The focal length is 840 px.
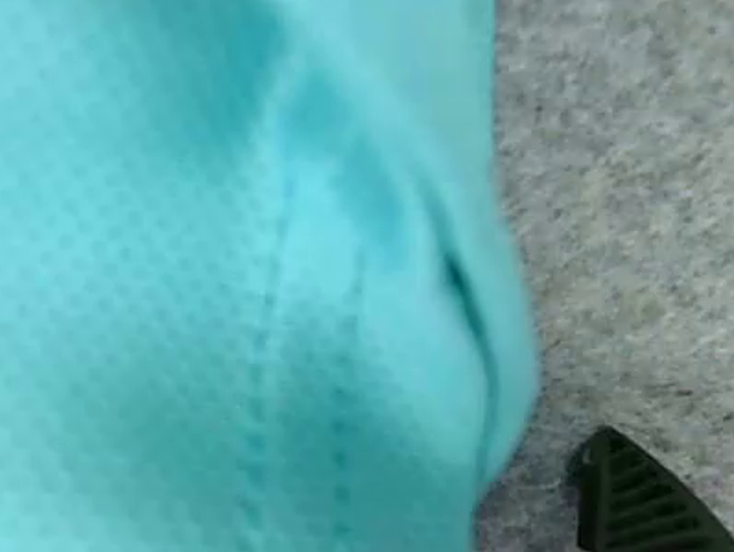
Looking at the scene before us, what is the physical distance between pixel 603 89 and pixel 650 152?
0.01 m

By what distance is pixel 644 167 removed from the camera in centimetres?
10.8

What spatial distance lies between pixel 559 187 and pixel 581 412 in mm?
33

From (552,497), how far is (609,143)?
0.169 feet

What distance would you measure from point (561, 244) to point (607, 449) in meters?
0.03

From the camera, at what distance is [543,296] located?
0.369 feet

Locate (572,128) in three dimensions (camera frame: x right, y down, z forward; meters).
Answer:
(0.026, -0.018, 0.106)

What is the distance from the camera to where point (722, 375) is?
11.6 cm

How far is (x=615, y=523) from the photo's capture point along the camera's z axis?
0.10m

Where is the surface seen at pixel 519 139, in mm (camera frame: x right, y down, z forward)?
(19, -17, 106)

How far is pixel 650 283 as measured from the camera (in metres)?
0.11

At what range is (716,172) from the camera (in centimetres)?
10.8

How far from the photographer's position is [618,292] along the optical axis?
11.3 cm

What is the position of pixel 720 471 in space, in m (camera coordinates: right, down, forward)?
(0.051, 0.028, 0.121)

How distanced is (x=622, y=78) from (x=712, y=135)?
1.4 centimetres

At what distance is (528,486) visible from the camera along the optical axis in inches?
4.78

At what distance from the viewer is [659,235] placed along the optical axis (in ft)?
0.36
